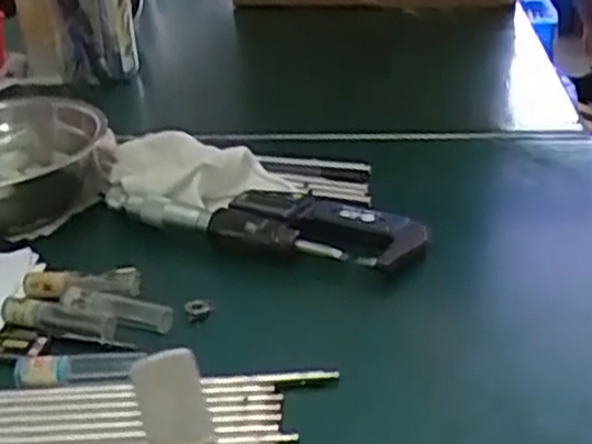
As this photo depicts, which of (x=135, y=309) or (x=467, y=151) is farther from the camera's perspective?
(x=467, y=151)

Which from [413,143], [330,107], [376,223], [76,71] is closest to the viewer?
[376,223]

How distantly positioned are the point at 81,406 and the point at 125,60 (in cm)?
38.6

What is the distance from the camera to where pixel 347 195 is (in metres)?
0.484

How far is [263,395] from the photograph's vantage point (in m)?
0.340

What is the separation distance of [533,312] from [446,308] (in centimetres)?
4.2

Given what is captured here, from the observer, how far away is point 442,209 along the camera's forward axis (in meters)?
0.466

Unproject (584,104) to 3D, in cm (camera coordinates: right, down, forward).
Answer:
(78.2, -31.7, 218.4)

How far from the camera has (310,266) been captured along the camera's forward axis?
42.4cm

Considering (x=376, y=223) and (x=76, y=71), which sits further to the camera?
(x=76, y=71)

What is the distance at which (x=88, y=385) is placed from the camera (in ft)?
1.165

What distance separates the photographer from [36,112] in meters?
0.501

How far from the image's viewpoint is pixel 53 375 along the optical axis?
35.3cm

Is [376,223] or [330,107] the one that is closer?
[376,223]

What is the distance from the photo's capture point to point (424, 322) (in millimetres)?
393

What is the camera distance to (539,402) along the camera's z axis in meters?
0.353

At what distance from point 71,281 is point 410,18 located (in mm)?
474

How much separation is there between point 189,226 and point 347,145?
14.4 cm

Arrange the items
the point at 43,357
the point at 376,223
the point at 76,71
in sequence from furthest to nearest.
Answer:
the point at 76,71, the point at 376,223, the point at 43,357

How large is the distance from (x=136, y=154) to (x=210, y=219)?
90mm

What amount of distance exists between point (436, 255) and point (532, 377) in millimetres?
92

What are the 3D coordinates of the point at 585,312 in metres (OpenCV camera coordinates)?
(0.141, 0.044, 0.392)

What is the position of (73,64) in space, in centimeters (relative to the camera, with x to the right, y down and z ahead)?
(-17.7, -12.5, 65.4)
